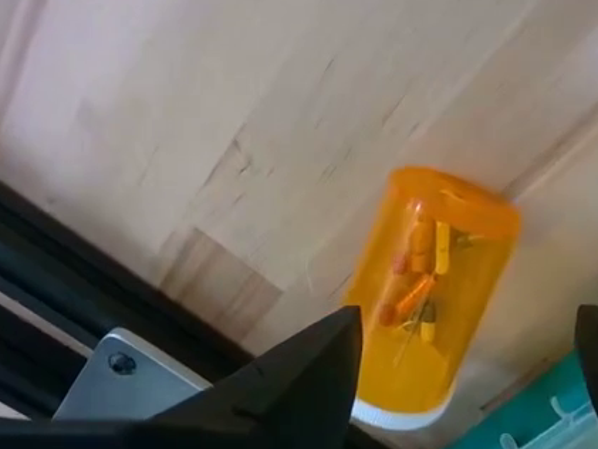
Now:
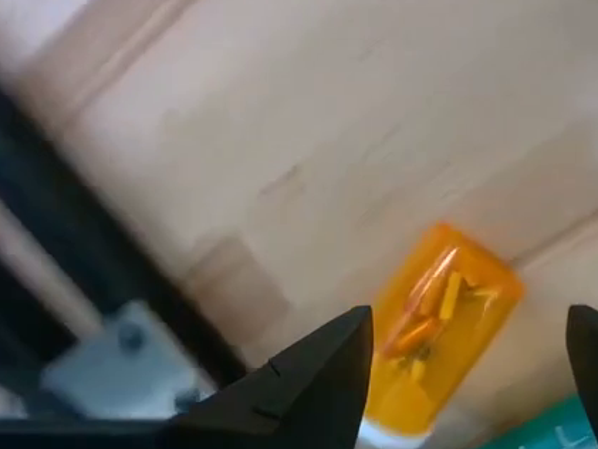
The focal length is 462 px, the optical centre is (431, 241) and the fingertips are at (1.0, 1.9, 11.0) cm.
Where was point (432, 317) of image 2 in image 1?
[427, 273]
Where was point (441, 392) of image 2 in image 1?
[454, 349]
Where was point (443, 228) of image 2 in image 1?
[405, 176]
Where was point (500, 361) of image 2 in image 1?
[518, 299]
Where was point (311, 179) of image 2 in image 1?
[256, 148]
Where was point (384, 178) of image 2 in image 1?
[334, 127]
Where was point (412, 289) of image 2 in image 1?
[392, 250]
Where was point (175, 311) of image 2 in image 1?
[163, 320]
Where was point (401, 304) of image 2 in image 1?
[383, 268]
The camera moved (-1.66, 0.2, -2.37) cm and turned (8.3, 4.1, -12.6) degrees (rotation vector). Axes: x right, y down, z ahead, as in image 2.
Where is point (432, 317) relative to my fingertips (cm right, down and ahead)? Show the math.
In image 1: (427, 273)
Lens distortion: small
Corrected for the turn = (427, 273) rotated by (-8.3, -4.1, 12.6) degrees = (379, 336)
Shift in x = 379 − 432 = -53 px
Pixels from centre = 379 − 431 = -52 px
Depth = (focal length × move right − pixels from centre × move ahead) ÷ shift = (462 × (-1.66) − (-52) × (-2.37)) ÷ (-53) = (-766.92 − 123.24) ÷ (-53) = -890.16 ÷ (-53) = 16.8 cm
Right of the camera = (x − centre x) × depth ÷ focal length = (432 − 431) × 16.8 ÷ 462 = 0.0 cm
Down from the camera = (y − centre y) × depth ÷ focal length = (317 − 241) × 16.8 ÷ 462 = 2.8 cm
Offset = (right, down, depth) − fingertips = (0.0, 2.8, 16.8) − (1.0, 1.9, 11.0) = (-1.0, 0.9, 5.8) cm
Between the fingers? no
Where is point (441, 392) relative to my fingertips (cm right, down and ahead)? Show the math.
In image 1: (454, 349)
Lens distortion: small
Corrected for the turn = (454, 349) rotated by (-8.3, -4.1, 12.6) degrees = (389, 421)
Shift in x = 389 − 441 = -52 px
Pixels from centre = 389 − 431 = -42 px
Depth = (focal length × move right − pixels from centre × move ahead) ÷ shift = (462 × (-1.66) − (-42) × (-2.37)) ÷ (-52) = (-766.92 − 99.54) ÷ (-52) = -866.46 ÷ (-52) = 16.7 cm
Right of the camera = (x − centre x) × depth ÷ focal length = (441 − 431) × 16.7 ÷ 462 = 0.4 cm
Down from the camera = (y − centre y) × depth ÷ focal length = (392 − 241) × 16.7 ÷ 462 = 5.5 cm
Offset = (right, down, depth) − fingertips = (0.4, 5.5, 16.7) − (1.0, 1.9, 11.0) = (-0.6, 3.6, 5.7) cm
Between the fingers? no
